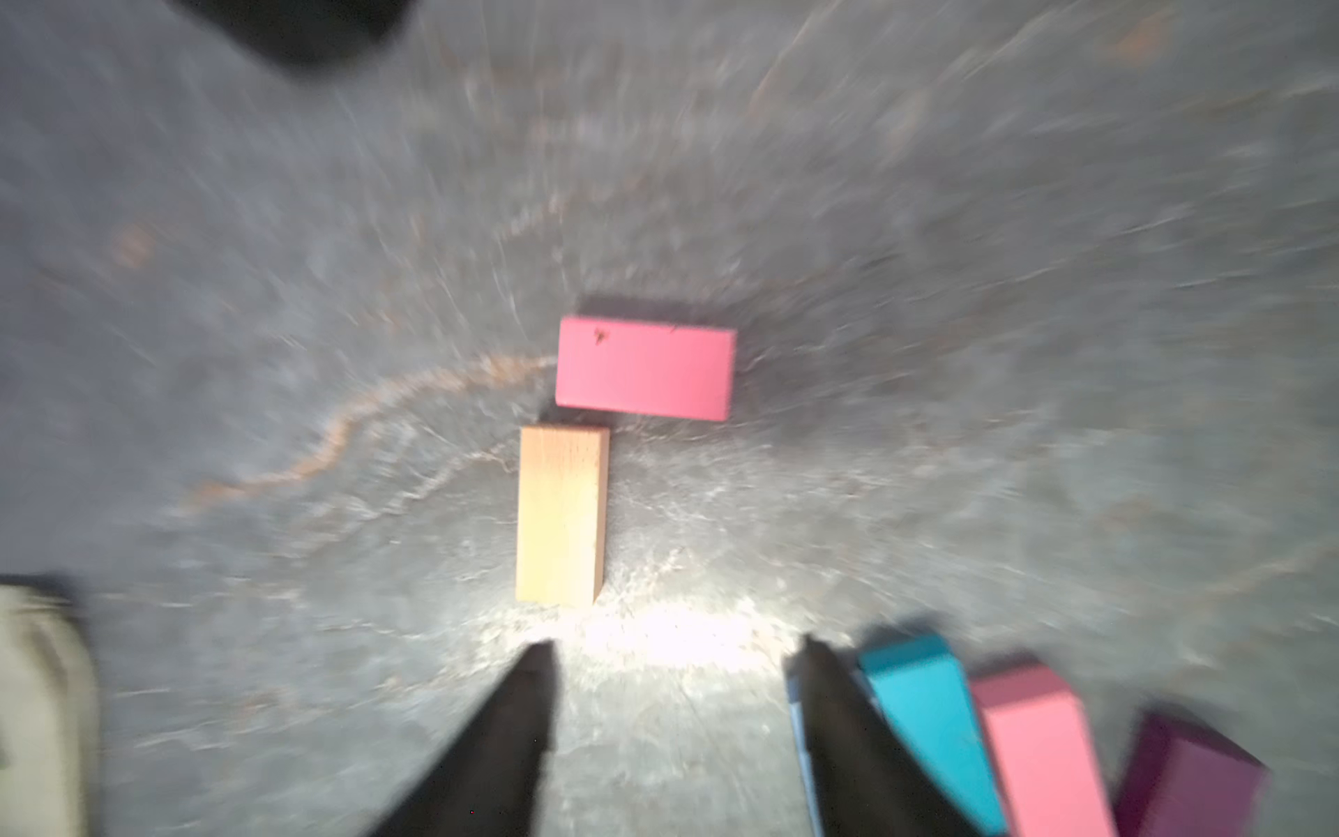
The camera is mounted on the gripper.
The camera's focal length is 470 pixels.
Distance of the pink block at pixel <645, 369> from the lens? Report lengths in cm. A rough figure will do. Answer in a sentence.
In this image, the depth of the pink block at pixel <645, 369> is roughly 16 cm.
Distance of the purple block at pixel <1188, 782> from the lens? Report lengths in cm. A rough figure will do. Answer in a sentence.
In this image, the depth of the purple block at pixel <1188, 782> is roughly 15 cm.
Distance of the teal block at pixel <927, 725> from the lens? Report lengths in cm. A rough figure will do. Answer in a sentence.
In this image, the depth of the teal block at pixel <927, 725> is roughly 16 cm.
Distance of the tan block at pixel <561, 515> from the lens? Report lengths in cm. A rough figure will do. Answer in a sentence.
In this image, the depth of the tan block at pixel <561, 515> is roughly 17 cm.
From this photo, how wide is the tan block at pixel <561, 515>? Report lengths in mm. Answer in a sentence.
A gripper closing on the tan block at pixel <561, 515> needs an opening of about 32 mm.
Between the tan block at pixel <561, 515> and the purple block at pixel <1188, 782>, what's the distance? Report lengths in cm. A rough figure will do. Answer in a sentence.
The tan block at pixel <561, 515> and the purple block at pixel <1188, 782> are 22 cm apart.
